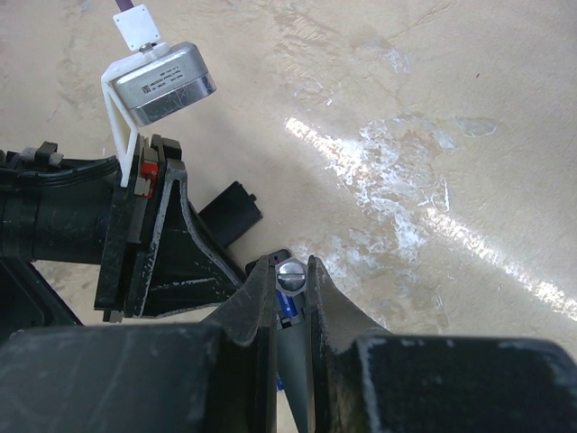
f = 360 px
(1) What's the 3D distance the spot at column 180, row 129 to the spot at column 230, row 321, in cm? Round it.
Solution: The distance is about 28 cm.
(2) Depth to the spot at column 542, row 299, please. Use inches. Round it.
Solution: 9 in from the camera.
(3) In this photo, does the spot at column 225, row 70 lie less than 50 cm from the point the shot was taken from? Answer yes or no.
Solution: Yes.
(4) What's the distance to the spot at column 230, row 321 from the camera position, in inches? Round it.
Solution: It's 3 in away.
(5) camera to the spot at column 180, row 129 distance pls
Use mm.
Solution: Looks like 321 mm.
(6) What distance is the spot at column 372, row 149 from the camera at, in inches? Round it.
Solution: The depth is 10 in.
